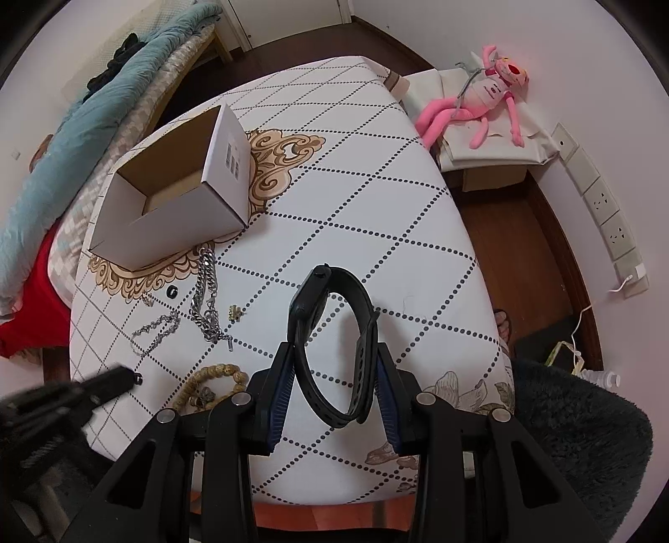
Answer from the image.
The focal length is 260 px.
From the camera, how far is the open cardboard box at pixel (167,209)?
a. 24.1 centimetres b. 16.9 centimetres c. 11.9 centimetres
b
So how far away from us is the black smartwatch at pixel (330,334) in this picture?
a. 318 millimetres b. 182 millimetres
b
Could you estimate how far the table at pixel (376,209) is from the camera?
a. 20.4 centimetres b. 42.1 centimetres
a
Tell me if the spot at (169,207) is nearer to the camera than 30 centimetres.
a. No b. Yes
b
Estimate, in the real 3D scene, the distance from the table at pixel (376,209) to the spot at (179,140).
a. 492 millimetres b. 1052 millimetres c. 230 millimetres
c
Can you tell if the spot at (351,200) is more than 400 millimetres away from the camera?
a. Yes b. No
b
